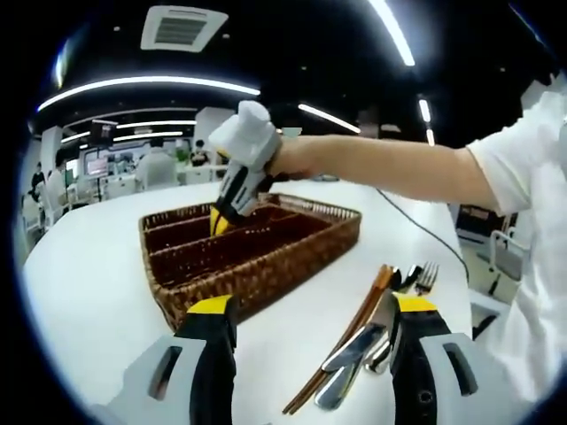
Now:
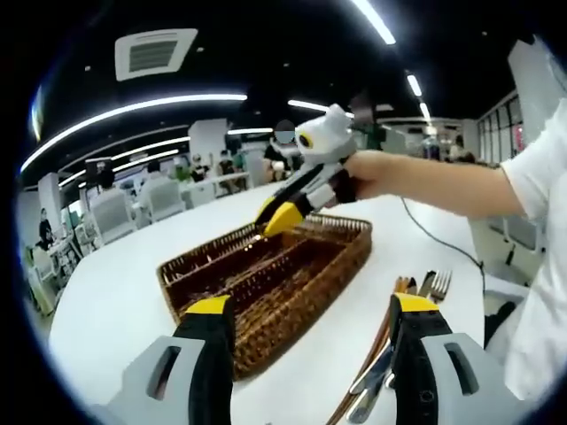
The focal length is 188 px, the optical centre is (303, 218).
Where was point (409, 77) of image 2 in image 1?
[421, 101]
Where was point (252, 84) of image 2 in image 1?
[268, 81]
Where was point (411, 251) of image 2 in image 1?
[398, 247]
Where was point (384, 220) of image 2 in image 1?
[376, 215]
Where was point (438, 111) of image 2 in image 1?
[443, 139]
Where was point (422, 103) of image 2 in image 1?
[429, 129]
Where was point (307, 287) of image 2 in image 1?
[290, 247]
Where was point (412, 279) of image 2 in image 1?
[397, 269]
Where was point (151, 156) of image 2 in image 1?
[155, 133]
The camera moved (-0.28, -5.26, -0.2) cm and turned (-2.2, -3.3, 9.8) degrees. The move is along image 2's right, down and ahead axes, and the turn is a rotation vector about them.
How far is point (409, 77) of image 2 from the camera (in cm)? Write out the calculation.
In image 1: (421, 101)
Lens distortion: too large to triangulate
Depth by eye ≈ 243.4 cm
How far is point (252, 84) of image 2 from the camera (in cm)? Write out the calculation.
In image 1: (268, 81)
Lens distortion: too large to triangulate
Depth by eye ≈ 272.9 cm
